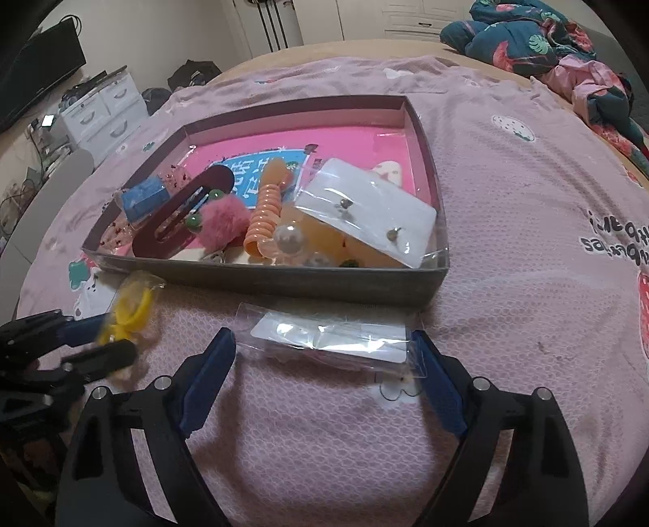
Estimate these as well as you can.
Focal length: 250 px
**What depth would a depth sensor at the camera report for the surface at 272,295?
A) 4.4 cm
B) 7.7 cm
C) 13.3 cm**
C

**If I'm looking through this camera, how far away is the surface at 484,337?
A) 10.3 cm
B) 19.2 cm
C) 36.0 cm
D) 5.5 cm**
A

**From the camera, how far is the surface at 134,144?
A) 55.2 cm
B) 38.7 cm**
B

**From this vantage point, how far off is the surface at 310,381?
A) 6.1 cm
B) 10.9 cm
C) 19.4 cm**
B

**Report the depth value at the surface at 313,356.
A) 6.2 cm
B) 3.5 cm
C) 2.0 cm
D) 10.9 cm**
D

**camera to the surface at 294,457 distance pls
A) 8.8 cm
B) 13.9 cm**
A

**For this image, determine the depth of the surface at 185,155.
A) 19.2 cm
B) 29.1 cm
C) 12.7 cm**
B

